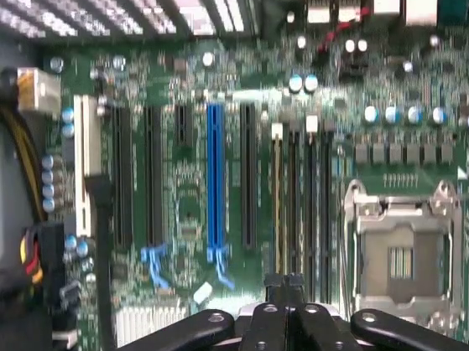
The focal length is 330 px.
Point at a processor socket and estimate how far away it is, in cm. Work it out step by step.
Position in the image: (403, 239)
Edge pixels: (350, 256), (461, 257)
Span in the image = √((461 - 350)² + (257 - 256)²) = 111 px
True span ≈ 7.0 cm
Distance from the camera = focal length · true span / span in the image = 330 · 7.0 / 111 = 20.8 cm
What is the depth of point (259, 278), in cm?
21.4
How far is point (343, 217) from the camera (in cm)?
20.9
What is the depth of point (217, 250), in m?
0.20
